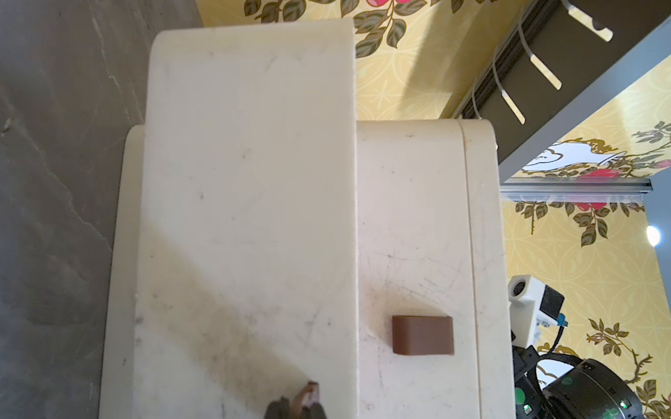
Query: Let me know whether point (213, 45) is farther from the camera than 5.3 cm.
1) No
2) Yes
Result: 2
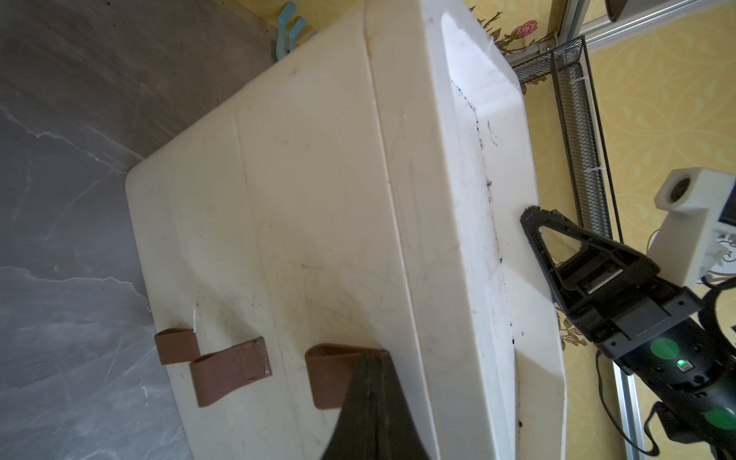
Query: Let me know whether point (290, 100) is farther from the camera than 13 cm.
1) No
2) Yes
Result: 1
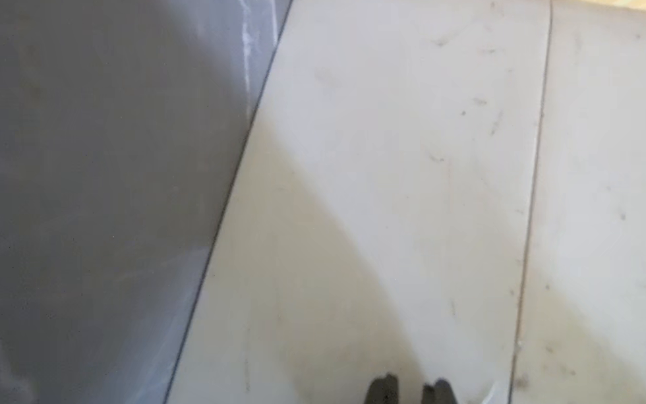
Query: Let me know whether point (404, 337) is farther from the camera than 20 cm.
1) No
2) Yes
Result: 1
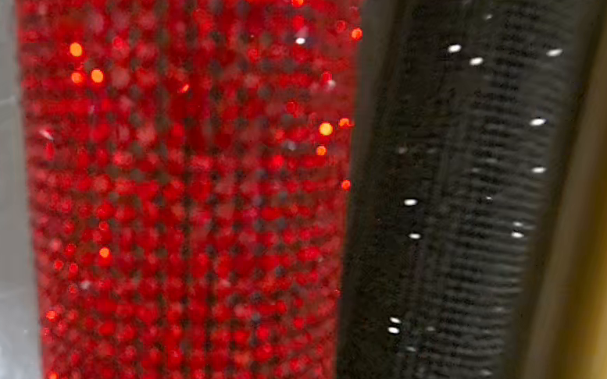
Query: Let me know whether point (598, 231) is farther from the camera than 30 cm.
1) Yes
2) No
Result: 2
